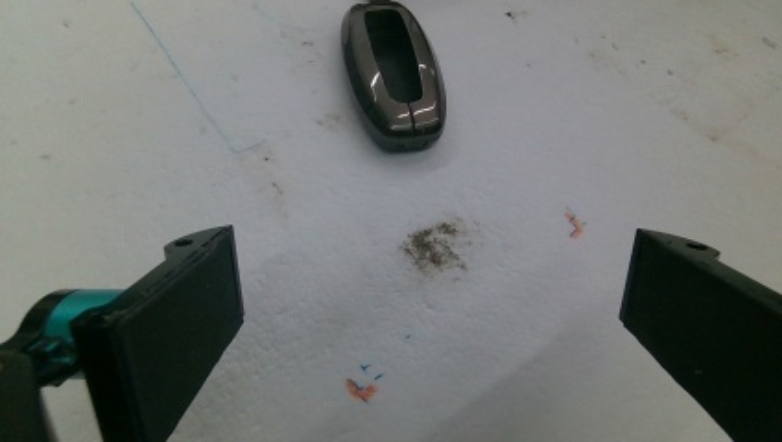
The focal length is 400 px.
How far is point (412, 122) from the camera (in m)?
0.159
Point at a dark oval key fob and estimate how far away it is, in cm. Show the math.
Location: (391, 67)
Endpoints: (352, 88), (435, 63)
Apparent size = √((435 - 352)² + (88 - 63)²) = 87 px
Real size ≈ 3.8 cm
Distance from the camera = focal length × real size / apparent size = 400 × 3.8 / 87 = 17.5 cm
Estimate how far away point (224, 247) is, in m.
0.089
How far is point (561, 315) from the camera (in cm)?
13.6
